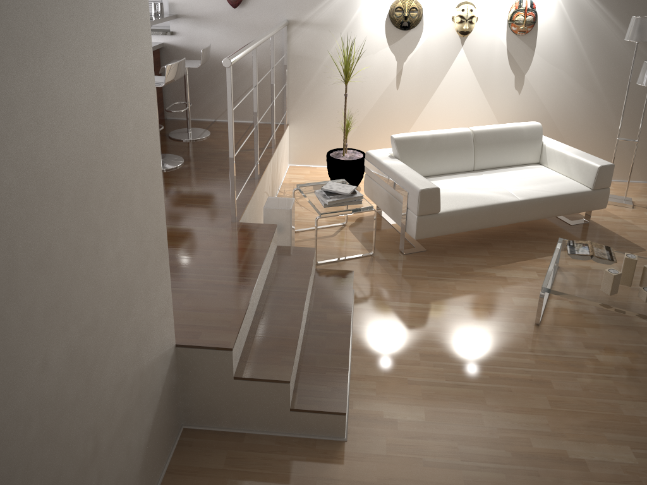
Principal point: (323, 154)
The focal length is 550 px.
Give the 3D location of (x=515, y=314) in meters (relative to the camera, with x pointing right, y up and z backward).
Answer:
(1.19, -0.99, -3.42)

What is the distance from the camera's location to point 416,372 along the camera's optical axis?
2914 mm

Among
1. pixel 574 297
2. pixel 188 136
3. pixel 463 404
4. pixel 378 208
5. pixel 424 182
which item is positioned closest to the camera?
pixel 463 404

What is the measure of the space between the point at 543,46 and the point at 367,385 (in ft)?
12.3

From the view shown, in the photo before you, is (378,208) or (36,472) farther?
(378,208)

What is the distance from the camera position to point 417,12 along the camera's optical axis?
520cm

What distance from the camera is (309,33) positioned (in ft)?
17.6

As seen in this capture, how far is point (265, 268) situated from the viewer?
3151 mm

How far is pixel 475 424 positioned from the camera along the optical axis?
2.59 meters

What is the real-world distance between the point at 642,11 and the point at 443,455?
444 centimetres

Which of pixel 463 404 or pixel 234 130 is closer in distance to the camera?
pixel 463 404

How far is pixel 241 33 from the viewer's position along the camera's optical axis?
5.44m

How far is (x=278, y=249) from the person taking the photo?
3517mm

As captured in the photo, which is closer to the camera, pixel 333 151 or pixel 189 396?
pixel 189 396

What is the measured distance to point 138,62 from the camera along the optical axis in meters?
1.87

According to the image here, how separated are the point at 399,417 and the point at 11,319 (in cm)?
195

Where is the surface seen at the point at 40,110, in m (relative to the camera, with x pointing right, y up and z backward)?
(-0.67, 0.10, -1.31)

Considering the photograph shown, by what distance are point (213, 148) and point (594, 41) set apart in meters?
3.67

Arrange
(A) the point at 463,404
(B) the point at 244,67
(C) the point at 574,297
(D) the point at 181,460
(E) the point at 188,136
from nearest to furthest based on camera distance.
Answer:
(D) the point at 181,460 → (A) the point at 463,404 → (C) the point at 574,297 → (E) the point at 188,136 → (B) the point at 244,67

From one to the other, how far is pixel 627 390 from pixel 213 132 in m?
3.90

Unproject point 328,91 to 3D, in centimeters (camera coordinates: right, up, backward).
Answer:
(5, 63, -555)

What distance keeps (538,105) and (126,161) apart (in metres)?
4.57

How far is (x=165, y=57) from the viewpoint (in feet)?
18.3
